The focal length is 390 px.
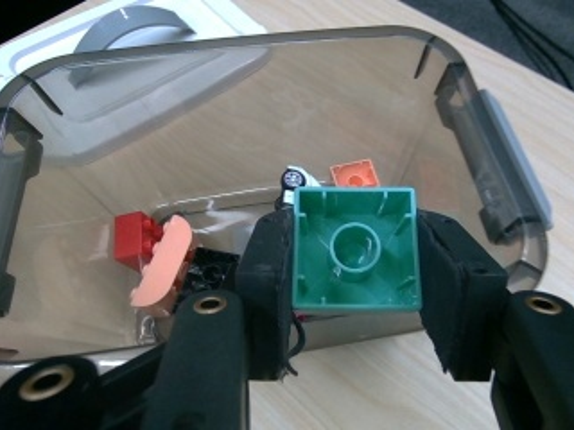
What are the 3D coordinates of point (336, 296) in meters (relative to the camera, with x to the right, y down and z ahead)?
(0.013, 0.021, 0.100)

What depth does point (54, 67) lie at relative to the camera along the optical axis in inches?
8.18

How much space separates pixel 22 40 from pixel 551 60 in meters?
1.491

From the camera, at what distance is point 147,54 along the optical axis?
8.24 inches

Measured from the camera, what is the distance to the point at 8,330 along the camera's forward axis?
6.59 inches

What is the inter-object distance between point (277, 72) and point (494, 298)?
0.195 meters

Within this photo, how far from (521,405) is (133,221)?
0.255 m

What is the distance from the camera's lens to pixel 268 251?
3.20 inches

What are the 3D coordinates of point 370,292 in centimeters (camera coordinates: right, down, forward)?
(2.2, 2.0, 9.9)

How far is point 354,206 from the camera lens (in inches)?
4.41

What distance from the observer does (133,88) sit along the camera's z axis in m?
0.226

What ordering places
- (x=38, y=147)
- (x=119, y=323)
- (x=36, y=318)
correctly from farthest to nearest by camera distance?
(x=119, y=323)
(x=38, y=147)
(x=36, y=318)

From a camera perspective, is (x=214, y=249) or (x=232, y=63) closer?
(x=232, y=63)

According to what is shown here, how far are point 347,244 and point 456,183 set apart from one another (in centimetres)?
12.6

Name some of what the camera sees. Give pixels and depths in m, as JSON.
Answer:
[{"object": "black brick", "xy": [205, 267], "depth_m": 0.260}, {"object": "orange brick", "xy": [354, 171], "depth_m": 0.290}, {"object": "red brick", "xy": [137, 237], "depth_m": 0.266}, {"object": "green block", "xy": [354, 248], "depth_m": 0.111}]

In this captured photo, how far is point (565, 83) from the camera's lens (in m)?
1.207

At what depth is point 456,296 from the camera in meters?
0.072

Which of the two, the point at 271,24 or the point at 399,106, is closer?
the point at 399,106
